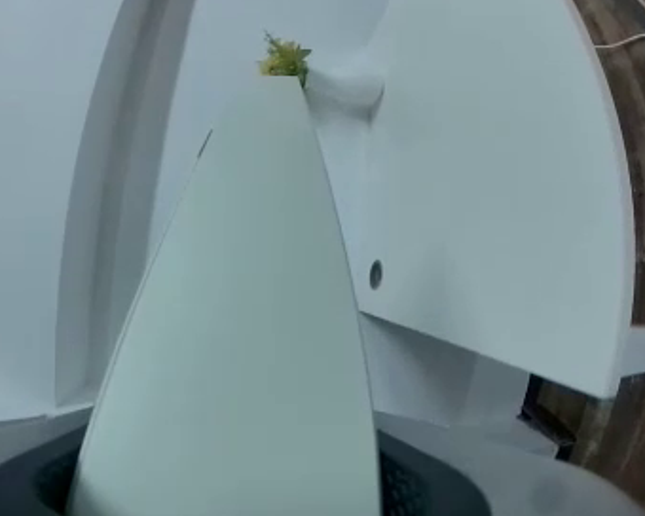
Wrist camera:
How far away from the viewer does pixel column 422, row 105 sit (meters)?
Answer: 0.539 meters
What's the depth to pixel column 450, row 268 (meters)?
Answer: 0.432 meters
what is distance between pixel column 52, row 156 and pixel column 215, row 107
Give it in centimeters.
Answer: 45.3 centimeters
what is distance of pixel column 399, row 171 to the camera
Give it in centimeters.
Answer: 62.6 centimeters
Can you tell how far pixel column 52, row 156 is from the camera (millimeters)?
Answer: 453 millimeters
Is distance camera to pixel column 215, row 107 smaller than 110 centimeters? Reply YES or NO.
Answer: YES
